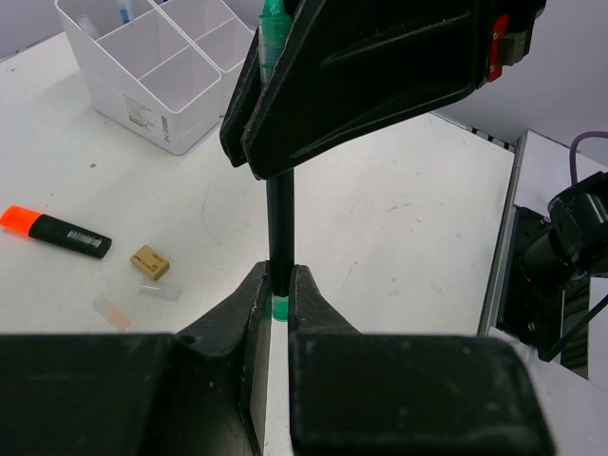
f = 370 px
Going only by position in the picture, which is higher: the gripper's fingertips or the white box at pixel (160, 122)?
The white box at pixel (160, 122) is higher in the picture.
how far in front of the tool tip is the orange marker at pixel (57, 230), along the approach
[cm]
Something like 15.3 centimeters.
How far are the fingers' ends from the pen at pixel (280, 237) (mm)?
21 millimeters.
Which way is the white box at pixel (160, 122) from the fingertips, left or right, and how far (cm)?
My estimate is 15.6 centimeters to the left.
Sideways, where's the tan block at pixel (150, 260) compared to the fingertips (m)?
0.143 meters to the left or so.
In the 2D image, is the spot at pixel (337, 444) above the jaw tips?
No.
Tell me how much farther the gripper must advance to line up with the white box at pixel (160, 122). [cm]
That'd be 28.9 centimeters.
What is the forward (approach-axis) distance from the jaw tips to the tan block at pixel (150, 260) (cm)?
Looks like 13.2 centimeters.
